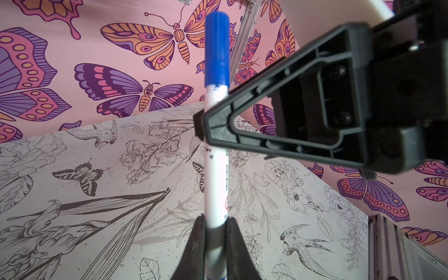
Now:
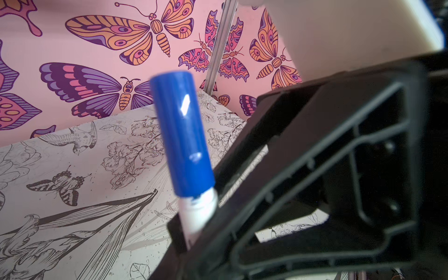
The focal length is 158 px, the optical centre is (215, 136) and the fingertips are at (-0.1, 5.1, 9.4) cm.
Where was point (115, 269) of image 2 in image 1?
[126, 262]
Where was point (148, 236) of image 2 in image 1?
[159, 233]
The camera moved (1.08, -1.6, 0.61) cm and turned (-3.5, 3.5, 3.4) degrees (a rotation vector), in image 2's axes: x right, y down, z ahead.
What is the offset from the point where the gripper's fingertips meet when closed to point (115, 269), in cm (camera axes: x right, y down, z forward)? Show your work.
In image 1: (126, 262)
Lens distortion: small
Without the rotation = (126, 262) rotated by (3.5, -3.5, -3.4) degrees = (125, 256)
Shift in y = 256 - 269 = -13 px
Pixels from centre = 256 - 136 = 120 px
Depth = (focal length × move down - pixels from centre × move ahead) / shift = (158 × (-1.6) - 120 × 0.61) / (-13) = (-252.8 - 73.2) / (-13) = -326 / (-13) = 25.1 cm
Right of the camera ≈ -15.9 cm
Down from the camera ≈ 19.9 cm
From the fingertips = (right, down, depth) - fingertips = (-15.9, 19.9, 25.1) - (-0.1, 5.1, 9.4) = (-15.8, 14.8, 15.7) cm
Between the fingers? no
